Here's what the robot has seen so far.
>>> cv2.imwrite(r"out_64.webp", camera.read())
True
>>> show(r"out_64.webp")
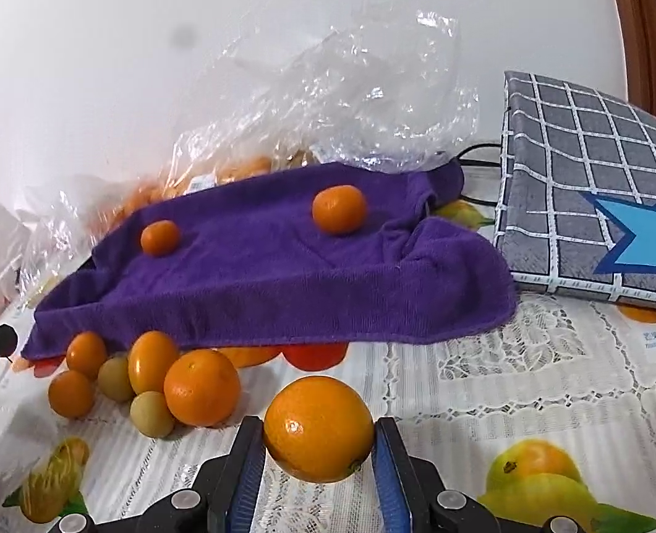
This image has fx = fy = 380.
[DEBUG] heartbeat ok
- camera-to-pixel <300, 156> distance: 16.6 inches
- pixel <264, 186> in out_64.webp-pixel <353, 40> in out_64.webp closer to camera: pixel <353, 40> in out_64.webp
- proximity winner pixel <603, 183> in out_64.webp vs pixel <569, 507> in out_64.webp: pixel <569, 507> in out_64.webp
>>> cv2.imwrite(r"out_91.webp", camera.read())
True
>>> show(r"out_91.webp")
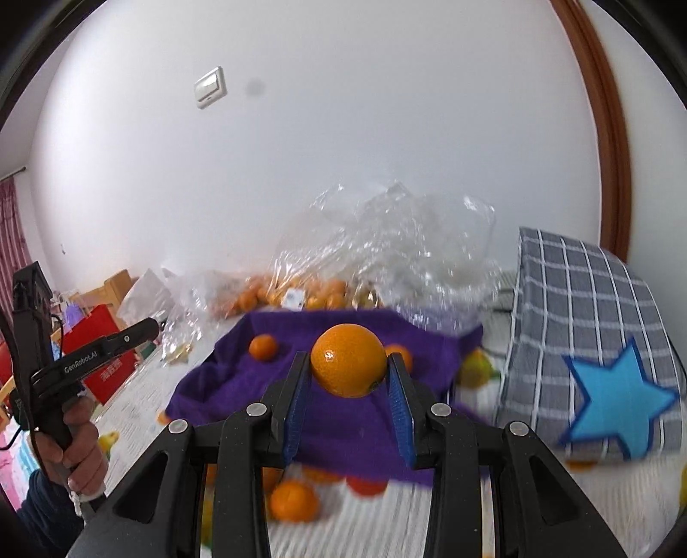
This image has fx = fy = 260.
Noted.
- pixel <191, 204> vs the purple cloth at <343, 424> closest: the purple cloth at <343, 424>
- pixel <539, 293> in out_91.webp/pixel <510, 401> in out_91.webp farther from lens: pixel <539, 293> in out_91.webp
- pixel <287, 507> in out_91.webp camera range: 6.1 inches
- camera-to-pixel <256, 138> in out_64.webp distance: 18.9 inches
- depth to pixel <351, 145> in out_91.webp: 17.2 inches
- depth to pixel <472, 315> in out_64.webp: 7.4 inches
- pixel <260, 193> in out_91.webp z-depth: 20.7 inches
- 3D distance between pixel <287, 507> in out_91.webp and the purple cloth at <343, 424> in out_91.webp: 4.2 inches
